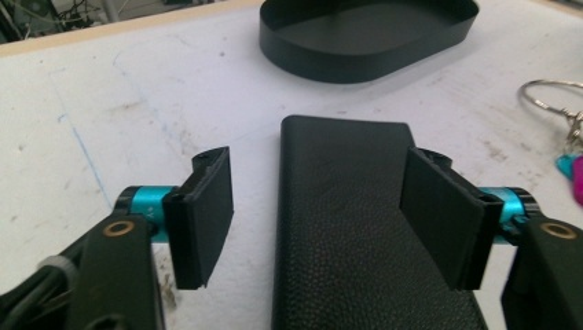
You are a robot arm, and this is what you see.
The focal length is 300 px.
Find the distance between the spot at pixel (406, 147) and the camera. Roughly 20.4 centimeters.
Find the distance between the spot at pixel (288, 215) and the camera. Roughly 16.2 centimeters.
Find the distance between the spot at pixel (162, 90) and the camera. Roughly 25.6 centimeters.
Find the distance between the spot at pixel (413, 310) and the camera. Roughly 13.1 centimeters.
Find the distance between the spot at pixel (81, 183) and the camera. Roughly 18.6 centimeters.
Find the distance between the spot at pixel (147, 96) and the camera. Roughly 24.9 centimeters.
